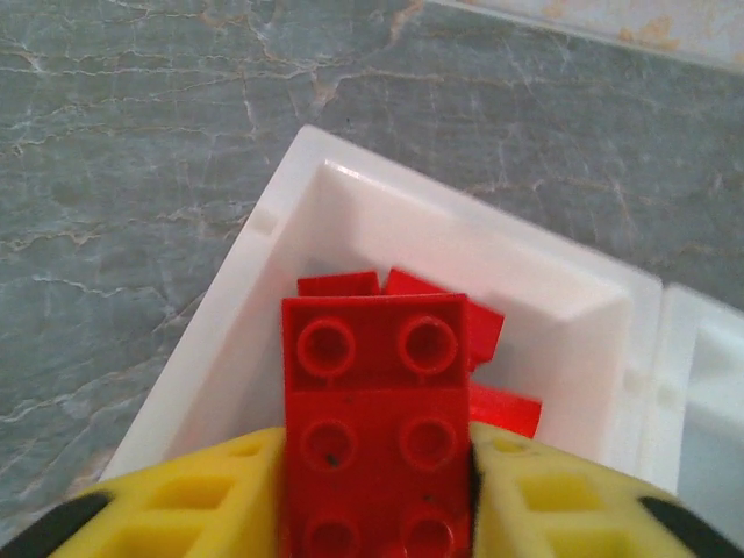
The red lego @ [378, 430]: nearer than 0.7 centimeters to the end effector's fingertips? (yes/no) no
